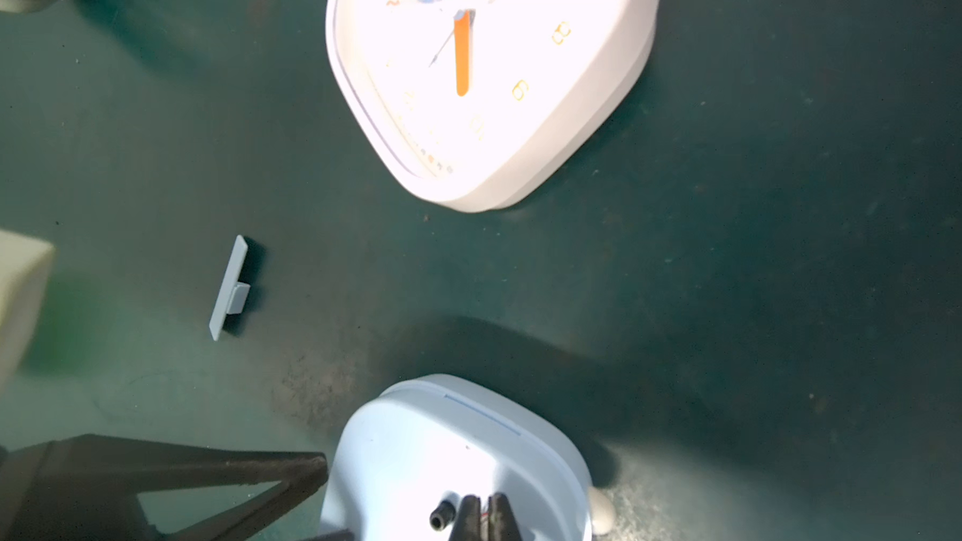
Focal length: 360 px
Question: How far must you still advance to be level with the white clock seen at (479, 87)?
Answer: Roughly 6.3 centimetres.

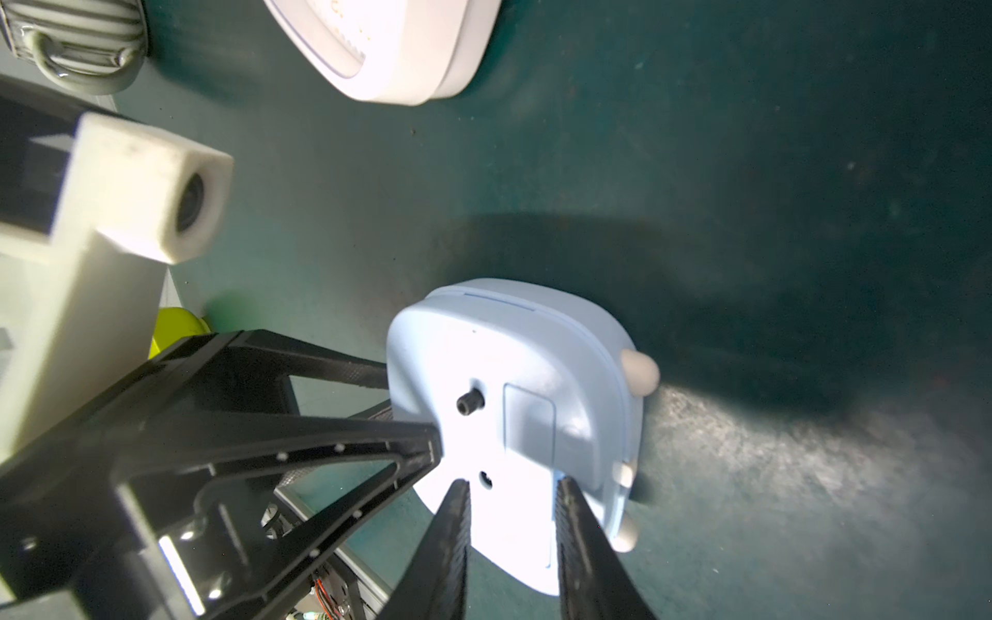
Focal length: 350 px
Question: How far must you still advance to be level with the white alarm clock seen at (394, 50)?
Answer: Roughly 5.2 centimetres.

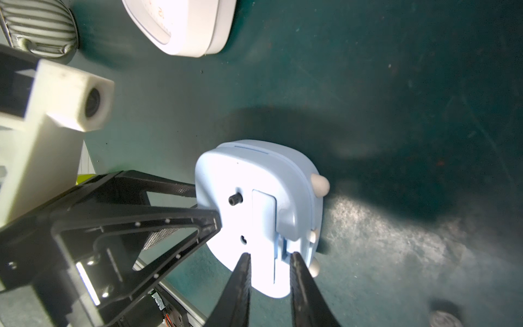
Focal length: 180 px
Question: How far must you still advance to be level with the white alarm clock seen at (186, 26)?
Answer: Roughly 6.8 centimetres.

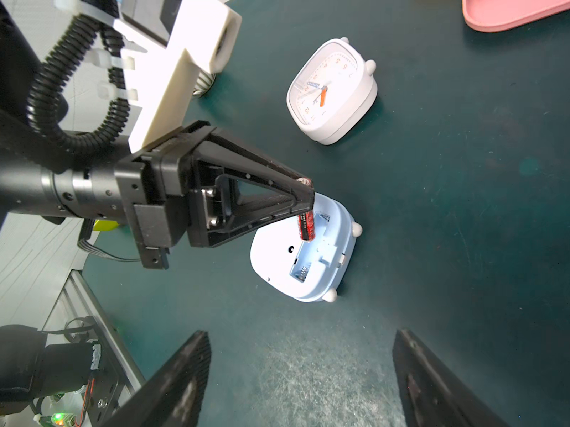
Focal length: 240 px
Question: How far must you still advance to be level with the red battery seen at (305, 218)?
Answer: Roughly 9.8 centimetres.

